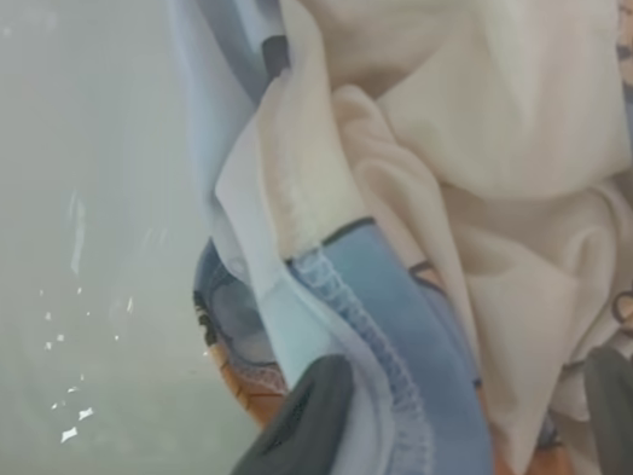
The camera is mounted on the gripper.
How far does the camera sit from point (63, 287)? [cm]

18.8cm.

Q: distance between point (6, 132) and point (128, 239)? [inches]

1.6in.

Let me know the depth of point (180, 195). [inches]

7.3in.

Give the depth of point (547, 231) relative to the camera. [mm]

103mm.

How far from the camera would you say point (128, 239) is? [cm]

18.6cm.

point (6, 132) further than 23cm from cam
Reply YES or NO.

NO.

